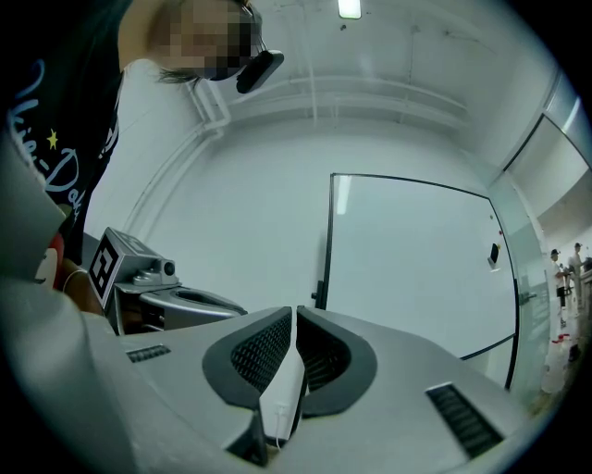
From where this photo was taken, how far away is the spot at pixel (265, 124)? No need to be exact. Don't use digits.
one hundred ninety centimetres
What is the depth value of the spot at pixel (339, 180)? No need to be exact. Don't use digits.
seventy centimetres
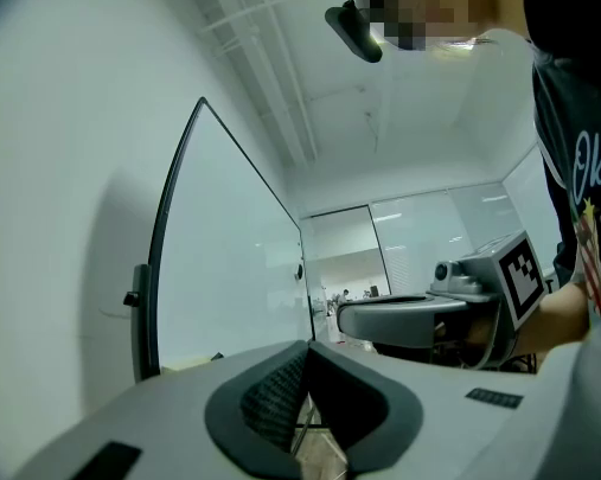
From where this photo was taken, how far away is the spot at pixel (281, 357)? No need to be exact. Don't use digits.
eight centimetres
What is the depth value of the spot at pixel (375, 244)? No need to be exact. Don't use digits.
two hundred forty-six centimetres
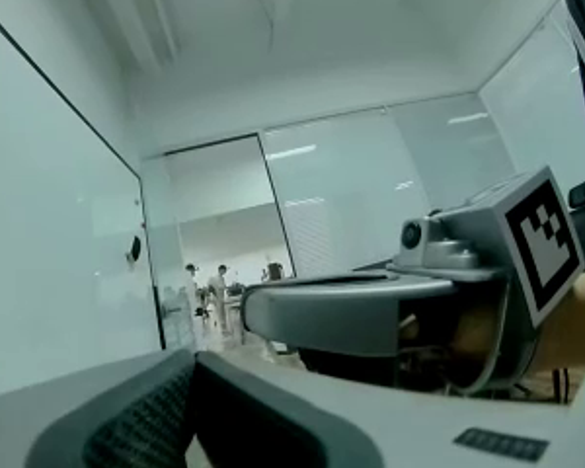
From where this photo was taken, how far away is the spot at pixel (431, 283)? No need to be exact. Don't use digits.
fifteen centimetres
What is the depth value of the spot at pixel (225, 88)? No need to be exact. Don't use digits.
two hundred seventy-one centimetres
